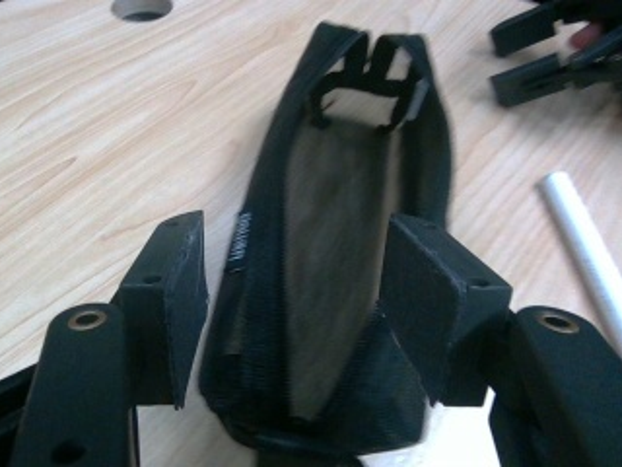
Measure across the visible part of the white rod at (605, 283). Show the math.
True size ≈ 1.6 cm
Edge pixels: (591, 291), (621, 275)
Apparent size = √((621 - 591)² + (291 - 275)²) = 34 px
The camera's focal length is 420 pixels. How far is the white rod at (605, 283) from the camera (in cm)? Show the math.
Distance from the camera = focal length × true size / apparent size = 420 × 1.6 / 34 = 19.8 cm
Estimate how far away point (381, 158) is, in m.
0.25
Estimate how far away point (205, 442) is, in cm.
16.1
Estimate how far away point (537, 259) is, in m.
0.22
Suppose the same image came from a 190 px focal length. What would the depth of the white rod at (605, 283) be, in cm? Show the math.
Distance from the camera = focal length × true size / apparent size = 190 × 1.6 / 34 = 8.9 cm
